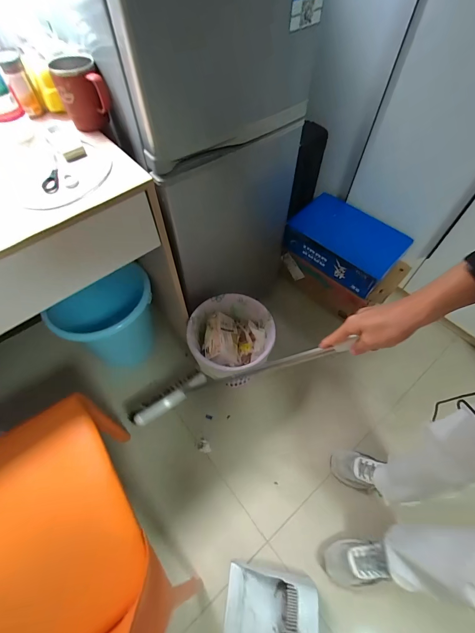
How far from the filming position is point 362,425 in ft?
3.585

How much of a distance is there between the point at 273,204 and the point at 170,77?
499 millimetres

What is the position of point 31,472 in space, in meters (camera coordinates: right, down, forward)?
(-0.424, 0.320, 0.615)

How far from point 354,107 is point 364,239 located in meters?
0.468

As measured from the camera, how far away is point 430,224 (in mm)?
1362

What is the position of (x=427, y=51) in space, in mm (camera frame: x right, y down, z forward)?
(577, -805, 910)

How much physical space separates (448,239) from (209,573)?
1265 mm

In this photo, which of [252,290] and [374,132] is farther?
[252,290]

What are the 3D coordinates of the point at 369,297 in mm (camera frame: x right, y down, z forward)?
(495, -71, 1126)

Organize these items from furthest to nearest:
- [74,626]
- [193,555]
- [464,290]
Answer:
[193,555] → [74,626] → [464,290]

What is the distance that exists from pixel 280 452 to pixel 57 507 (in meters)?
0.674

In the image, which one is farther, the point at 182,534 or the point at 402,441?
the point at 402,441

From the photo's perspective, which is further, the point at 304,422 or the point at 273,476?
the point at 304,422

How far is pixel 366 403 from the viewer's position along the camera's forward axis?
1138 millimetres

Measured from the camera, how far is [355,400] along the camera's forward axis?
114.3 cm

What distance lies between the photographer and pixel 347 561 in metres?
0.817

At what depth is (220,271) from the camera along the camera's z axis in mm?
1258

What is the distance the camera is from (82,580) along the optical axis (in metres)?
0.561

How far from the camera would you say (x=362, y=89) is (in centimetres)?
100.1

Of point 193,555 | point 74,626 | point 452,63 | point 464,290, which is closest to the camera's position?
point 464,290

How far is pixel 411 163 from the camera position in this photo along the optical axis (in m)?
1.165

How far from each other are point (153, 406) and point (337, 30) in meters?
1.159

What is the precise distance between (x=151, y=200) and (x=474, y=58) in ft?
3.829
